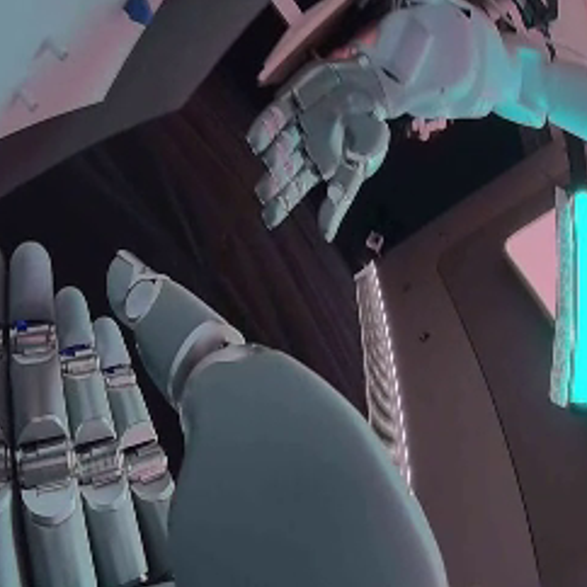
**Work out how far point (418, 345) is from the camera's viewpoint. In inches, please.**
90 in

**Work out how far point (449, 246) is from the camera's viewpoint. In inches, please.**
111 in

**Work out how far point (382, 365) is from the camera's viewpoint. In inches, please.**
88 in

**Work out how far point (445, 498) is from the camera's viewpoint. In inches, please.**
59 in

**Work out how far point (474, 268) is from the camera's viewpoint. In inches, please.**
97 in

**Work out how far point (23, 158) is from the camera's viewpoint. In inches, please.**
10 in

